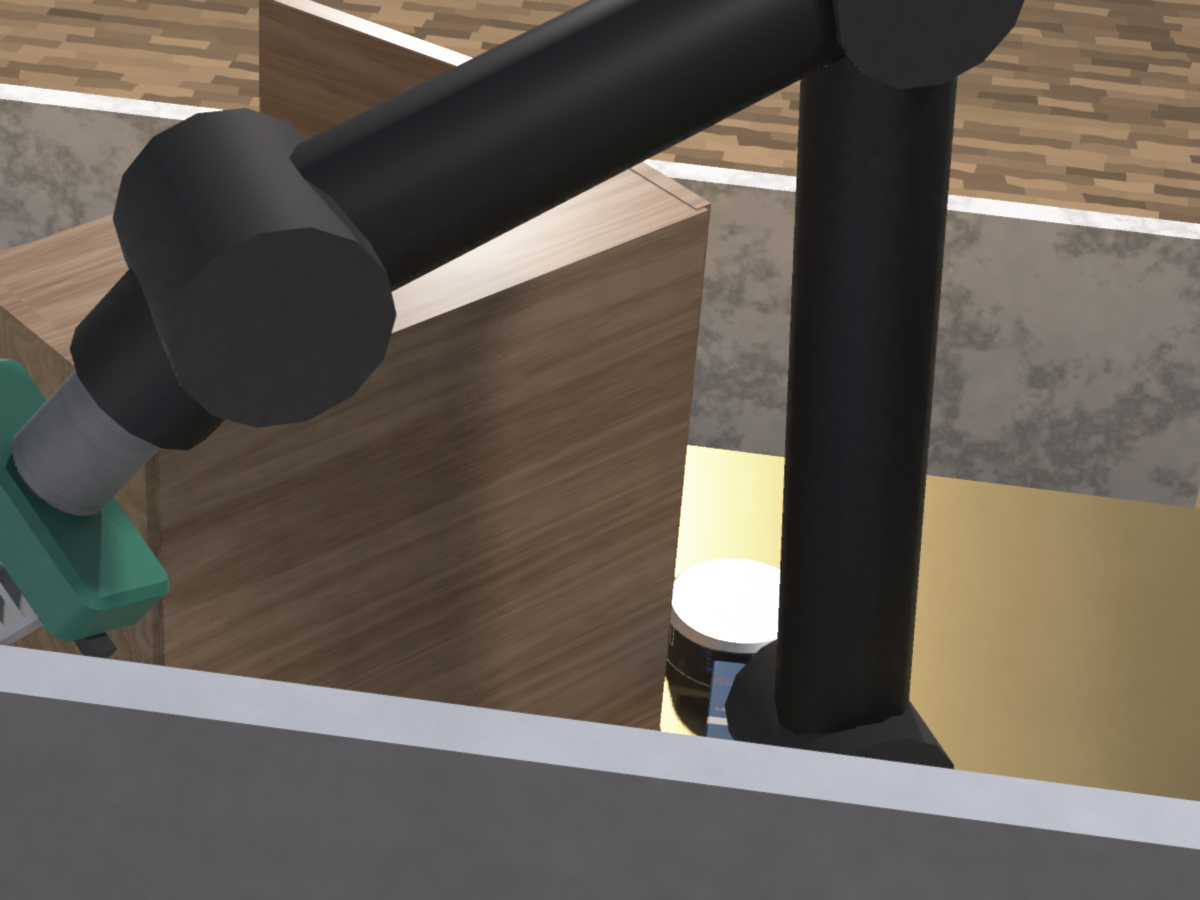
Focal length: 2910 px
> Compare the surface at <780, 274> with the surface at <953, 729>: which one is closer to the camera?
the surface at <953, 729>
> I want to know how far the surface at <669, 310> is from the camera. No need to be exact.
1.4 m
> Now determine: the surface at <707, 310> or the surface at <922, 168>, which is farther from the camera?
the surface at <707, 310>
